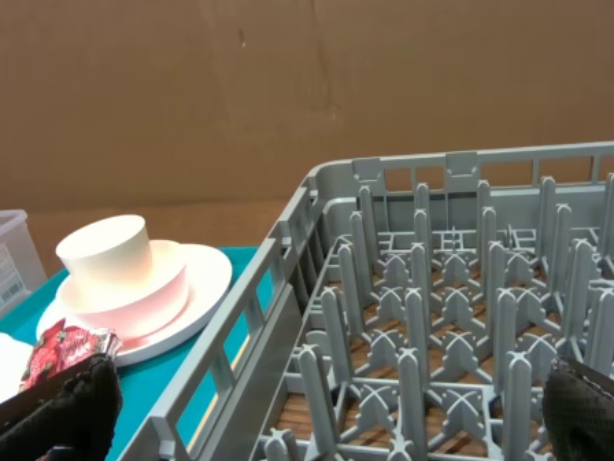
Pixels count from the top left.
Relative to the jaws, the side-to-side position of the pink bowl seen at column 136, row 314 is 0.17 m left.
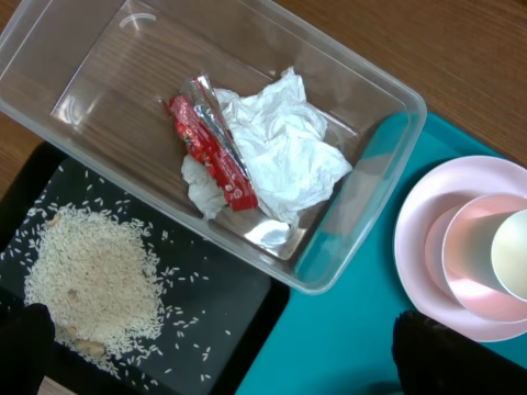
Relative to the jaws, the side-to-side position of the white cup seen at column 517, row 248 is 0.24 m right.
